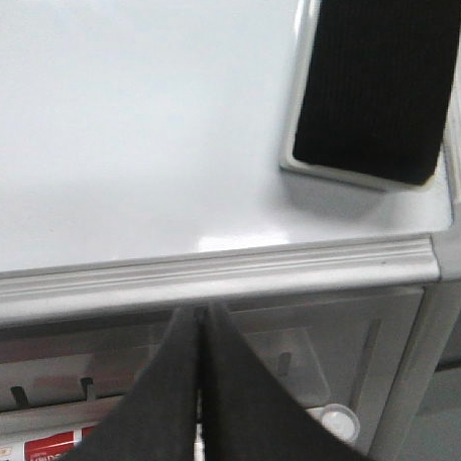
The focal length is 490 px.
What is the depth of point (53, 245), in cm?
18.6
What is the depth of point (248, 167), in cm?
19.6
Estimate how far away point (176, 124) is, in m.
0.194
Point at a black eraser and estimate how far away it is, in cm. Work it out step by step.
Location: (377, 72)
Endpoints: (299, 61), (452, 89)
Apparent size = sqrt((452 - 299)**2 + (89 - 61)**2) = 156 px
Physical size ~ 5.3 cm
Depth = focal length * physical size / apparent size = 490 * 5.3 / 156 = 16.6 cm
